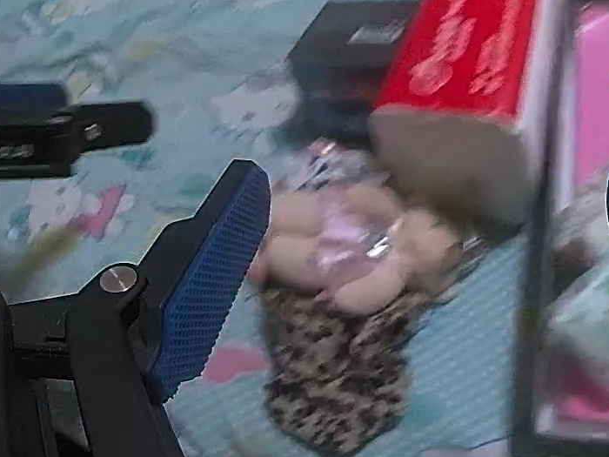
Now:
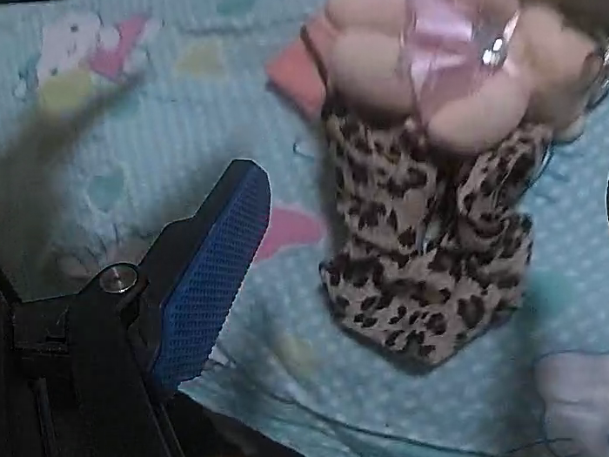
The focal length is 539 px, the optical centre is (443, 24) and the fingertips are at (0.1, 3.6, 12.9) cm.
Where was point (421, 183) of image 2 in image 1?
[328, 334]
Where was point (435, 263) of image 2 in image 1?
[343, 385]
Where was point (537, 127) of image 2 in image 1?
[414, 296]
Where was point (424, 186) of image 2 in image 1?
[331, 336]
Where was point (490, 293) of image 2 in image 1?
[381, 406]
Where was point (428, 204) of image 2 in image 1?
[337, 347]
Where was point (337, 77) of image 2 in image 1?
[270, 268]
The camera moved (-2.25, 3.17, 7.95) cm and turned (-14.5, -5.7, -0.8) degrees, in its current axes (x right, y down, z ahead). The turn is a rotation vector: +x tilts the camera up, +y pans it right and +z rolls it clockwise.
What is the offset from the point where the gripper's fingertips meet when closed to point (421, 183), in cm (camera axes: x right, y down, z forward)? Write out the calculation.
Same point in image 1: (328, 334)
Lens distortion: too large to triangulate
Depth: about 15.6 cm
Right of the camera: about -0.7 cm
Down from the camera: about 4.8 cm
From the fingertips = (right, down, depth) - fingertips = (-0.7, 4.8, 15.6) - (0.1, 3.6, 12.9) = (-0.8, 1.2, 2.7) cm
Between the fingers? no
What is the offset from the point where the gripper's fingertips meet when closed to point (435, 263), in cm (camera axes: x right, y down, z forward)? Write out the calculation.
Same point in image 1: (343, 385)
Lens distortion: too large to triangulate
Depth: about 15.0 cm
Right of the camera: about -0.3 cm
Down from the camera: about 7.2 cm
From the fingertips = (right, down, depth) - fingertips = (-0.3, 7.2, 15.0) - (0.1, 3.6, 12.9) = (-0.4, 3.6, 2.1) cm
Between the fingers? no
